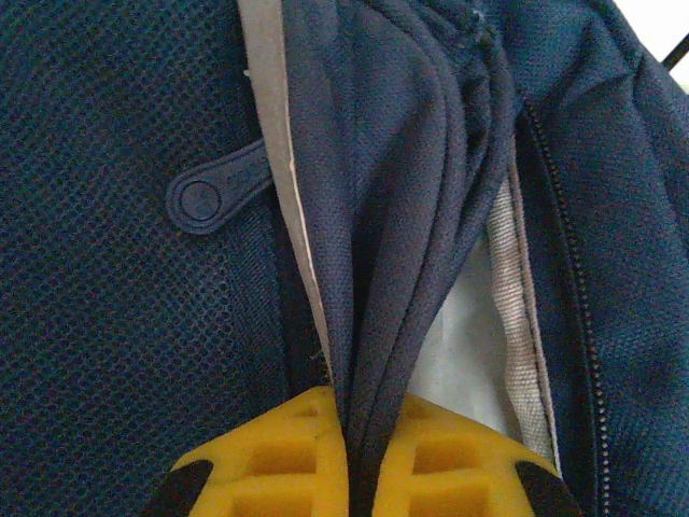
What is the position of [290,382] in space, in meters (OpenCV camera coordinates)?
(-0.013, 0.031, 0.109)

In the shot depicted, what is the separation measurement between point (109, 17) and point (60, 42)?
1.4 centimetres

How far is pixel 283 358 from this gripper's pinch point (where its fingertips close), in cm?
2.3

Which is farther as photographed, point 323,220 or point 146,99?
point 146,99

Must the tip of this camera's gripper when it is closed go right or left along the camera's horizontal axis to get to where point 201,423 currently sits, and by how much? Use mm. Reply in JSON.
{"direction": "left", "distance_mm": 37}

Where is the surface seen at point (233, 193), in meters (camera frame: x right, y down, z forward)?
(-0.027, -0.017, 0.106)

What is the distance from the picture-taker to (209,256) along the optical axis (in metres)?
0.108

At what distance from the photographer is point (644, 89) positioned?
0.117m

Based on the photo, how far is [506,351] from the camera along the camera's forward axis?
4.69 inches

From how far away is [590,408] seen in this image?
0.345 feet

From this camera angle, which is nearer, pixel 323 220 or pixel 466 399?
pixel 323 220

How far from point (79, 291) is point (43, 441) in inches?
1.42

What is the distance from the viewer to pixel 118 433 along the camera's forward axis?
10.5 centimetres

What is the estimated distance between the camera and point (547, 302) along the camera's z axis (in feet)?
0.370

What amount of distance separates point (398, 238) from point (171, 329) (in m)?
0.065

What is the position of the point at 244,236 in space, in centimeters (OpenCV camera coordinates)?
(-2.5, -0.6, 10.9)

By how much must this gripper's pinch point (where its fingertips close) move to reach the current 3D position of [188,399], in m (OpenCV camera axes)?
(-0.040, 0.000, 0.012)

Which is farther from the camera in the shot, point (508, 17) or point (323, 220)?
point (508, 17)

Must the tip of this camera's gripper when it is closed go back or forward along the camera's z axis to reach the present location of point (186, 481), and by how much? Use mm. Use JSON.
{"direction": "back", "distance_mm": 35}

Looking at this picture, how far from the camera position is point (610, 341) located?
108mm

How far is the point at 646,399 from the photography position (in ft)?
0.339

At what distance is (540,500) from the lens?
5.5 centimetres

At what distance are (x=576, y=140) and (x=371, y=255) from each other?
72 millimetres

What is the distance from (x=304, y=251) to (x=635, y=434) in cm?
9.2
